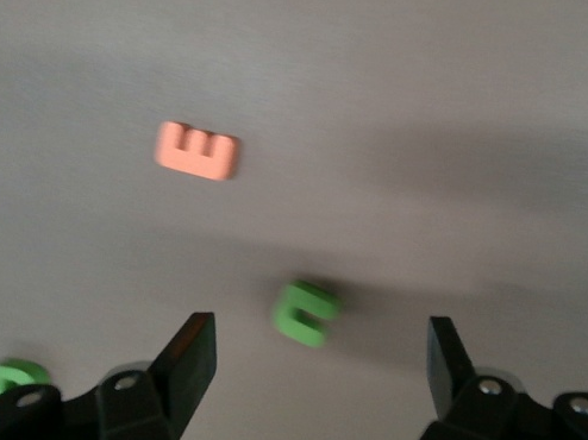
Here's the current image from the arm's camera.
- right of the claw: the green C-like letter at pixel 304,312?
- no
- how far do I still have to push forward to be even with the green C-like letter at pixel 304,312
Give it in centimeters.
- ~4.7 centimeters
